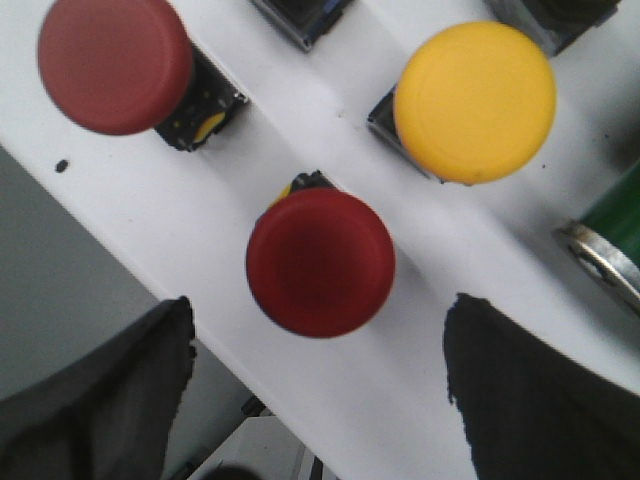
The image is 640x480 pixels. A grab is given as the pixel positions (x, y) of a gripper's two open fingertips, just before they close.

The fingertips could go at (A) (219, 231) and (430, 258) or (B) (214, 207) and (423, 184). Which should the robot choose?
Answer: A

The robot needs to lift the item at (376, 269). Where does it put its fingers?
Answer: [[228, 223], [420, 272]]

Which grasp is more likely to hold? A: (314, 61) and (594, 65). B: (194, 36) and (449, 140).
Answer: A

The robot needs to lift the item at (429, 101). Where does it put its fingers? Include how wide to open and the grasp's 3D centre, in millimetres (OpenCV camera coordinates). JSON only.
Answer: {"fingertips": [[402, 22], [492, 209]], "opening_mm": 62, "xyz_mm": [38, -30, 147]}

